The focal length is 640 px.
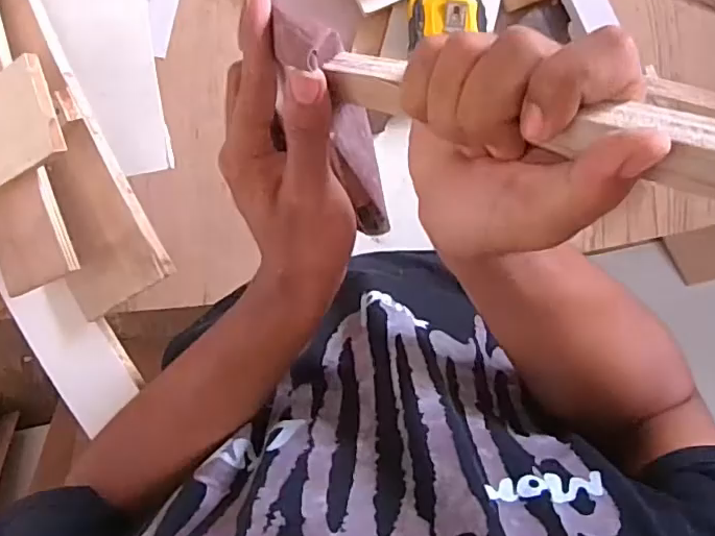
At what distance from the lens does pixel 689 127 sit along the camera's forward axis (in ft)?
0.586

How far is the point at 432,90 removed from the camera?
236 millimetres

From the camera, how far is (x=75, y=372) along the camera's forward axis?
0.647 meters

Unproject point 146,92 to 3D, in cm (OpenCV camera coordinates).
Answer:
(-20.7, -16.7, 58.5)

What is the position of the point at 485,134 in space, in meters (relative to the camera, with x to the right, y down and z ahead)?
(0.046, -0.047, 0.223)

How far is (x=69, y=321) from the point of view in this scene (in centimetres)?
62.8

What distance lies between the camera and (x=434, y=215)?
264 mm

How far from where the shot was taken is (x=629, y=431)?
0.386m

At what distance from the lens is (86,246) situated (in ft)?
1.946

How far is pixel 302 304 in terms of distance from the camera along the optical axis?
13.96 inches

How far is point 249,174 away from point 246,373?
117 millimetres

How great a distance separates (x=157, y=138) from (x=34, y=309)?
9.32 inches

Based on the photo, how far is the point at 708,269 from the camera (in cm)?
139.0

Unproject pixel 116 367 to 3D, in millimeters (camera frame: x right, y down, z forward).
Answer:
(-252, 113, 642)
